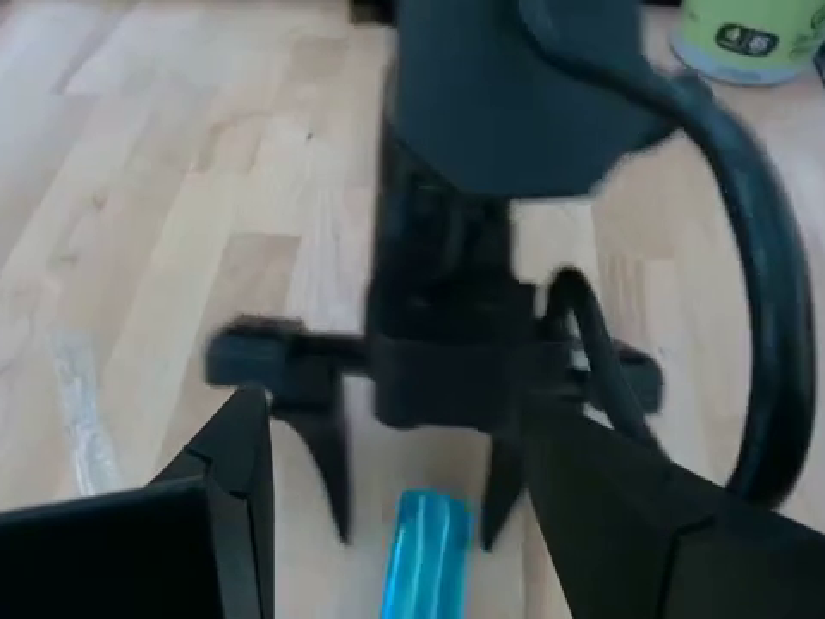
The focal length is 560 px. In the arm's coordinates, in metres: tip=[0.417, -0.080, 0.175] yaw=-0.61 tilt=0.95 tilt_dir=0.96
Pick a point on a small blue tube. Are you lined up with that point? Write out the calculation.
Small blue tube: at (425, 582)
Where the gripper would land if lowered straight down: (410, 567)
Error right in the picture ≈ 0.007 m
Error up in the picture ≈ -0.006 m
Picture right, in the arm's axes = (cos(yaw), sin(yaw)) = (cos(-0.61), sin(-0.61)) = (0.820, -0.573)
Picture up, in the arm's axes = (-sin(yaw), cos(yaw)) = (0.573, 0.820)
Move = error right · picture right + error up · picture up = 0.007 · (0.820, -0.573) + (-0.006) · (0.573, 0.820) = (0.002, -0.009) m
New position = tip + move = (0.417, -0.080) + (0.002, -0.009) = (0.419, -0.089) m
Length of the move = √(0.002² + (-0.009)²) = 0.009 m
Lined up (within 0.02 m)? 0.009 < 0.02, so yes
